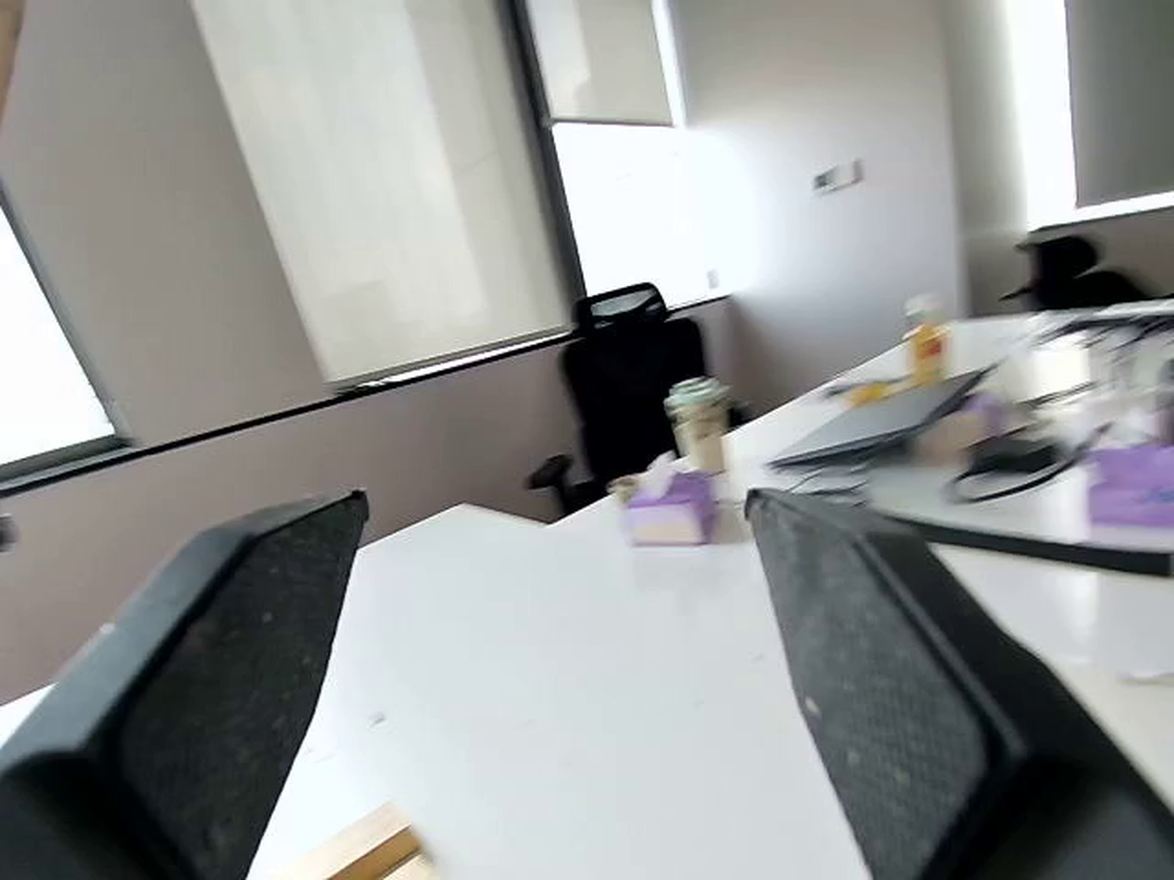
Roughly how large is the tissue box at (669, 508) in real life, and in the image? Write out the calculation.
Actual span ≈ 11.4 cm
Endpoints: (626, 508), (716, 508)
Span in the image = 716 - 626 = 90 px
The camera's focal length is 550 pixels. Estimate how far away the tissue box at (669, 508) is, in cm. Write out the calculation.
Depth = focal length × actual span / span in the image = 550 × 11.4 / 90 = 69.7 cm
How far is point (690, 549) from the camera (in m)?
0.69
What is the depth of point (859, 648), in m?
0.07
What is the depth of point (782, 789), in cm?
35.0
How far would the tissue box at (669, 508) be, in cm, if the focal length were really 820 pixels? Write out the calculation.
Depth = focal length × actual span / span in the image = 820 × 11.4 / 90 = 103.9 cm
